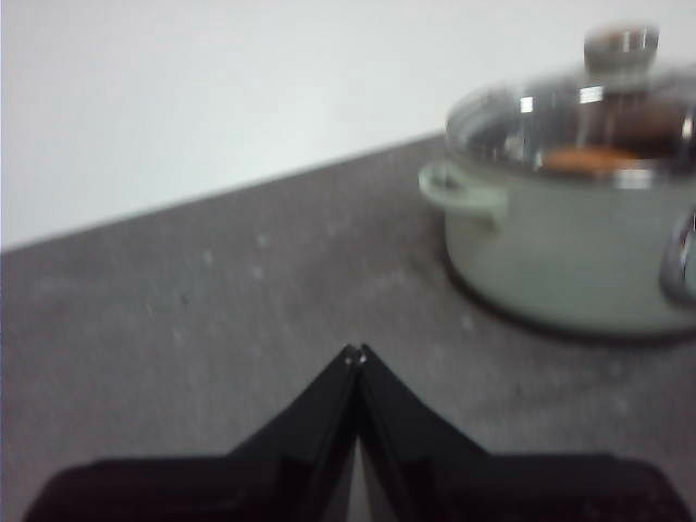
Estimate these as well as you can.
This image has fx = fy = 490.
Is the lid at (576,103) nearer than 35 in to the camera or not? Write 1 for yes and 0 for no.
1
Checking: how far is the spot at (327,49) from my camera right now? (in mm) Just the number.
693
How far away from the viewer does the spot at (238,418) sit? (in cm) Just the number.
35.2
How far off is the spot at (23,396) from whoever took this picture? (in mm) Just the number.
410
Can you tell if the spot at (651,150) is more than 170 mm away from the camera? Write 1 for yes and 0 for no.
1
